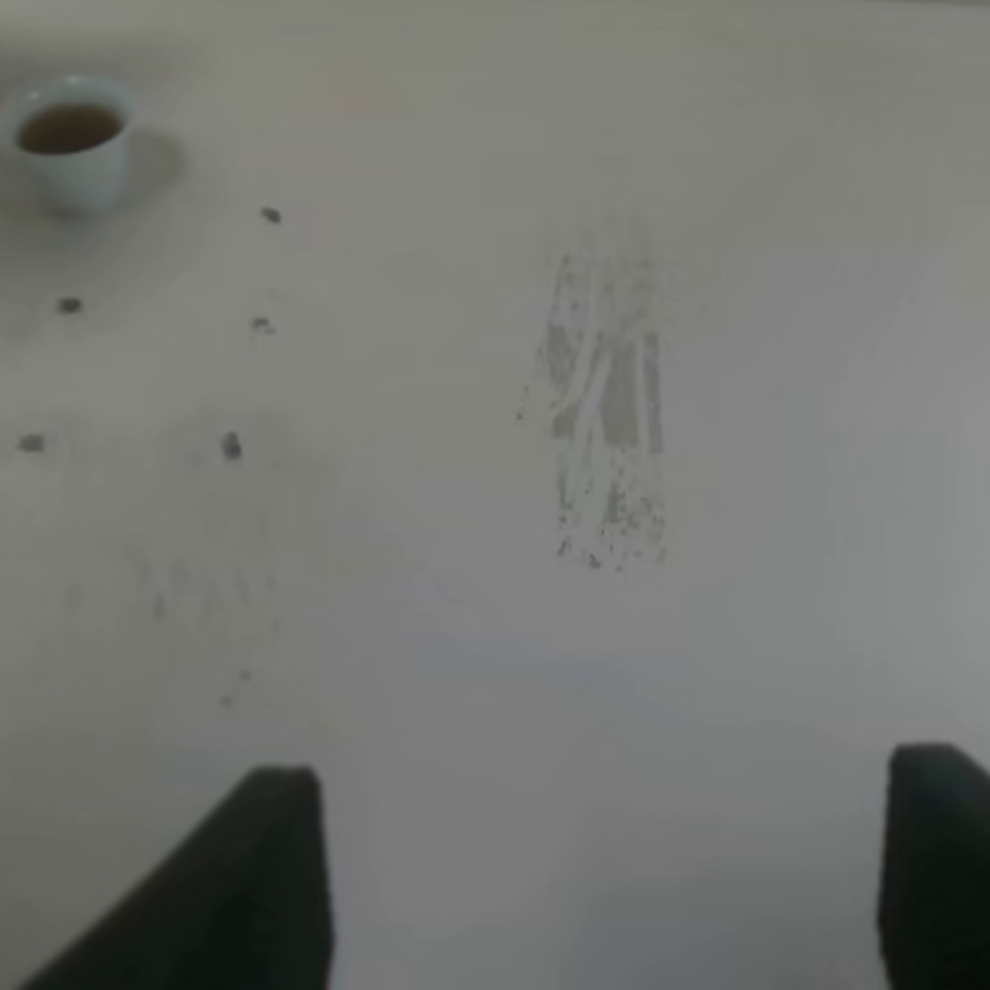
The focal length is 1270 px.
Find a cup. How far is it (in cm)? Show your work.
Position in the image: (66, 128)
Endpoints: (62, 76), (62, 210)
Apparent size = 210 - 76 = 134 px
Physical size ≈ 5.7 cm
Distance from the camera = focal length × physical size / apparent size = 1270 × 5.7 / 134 = 54.0 cm
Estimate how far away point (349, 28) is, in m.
0.663
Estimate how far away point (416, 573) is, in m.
0.439
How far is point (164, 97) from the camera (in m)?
0.610
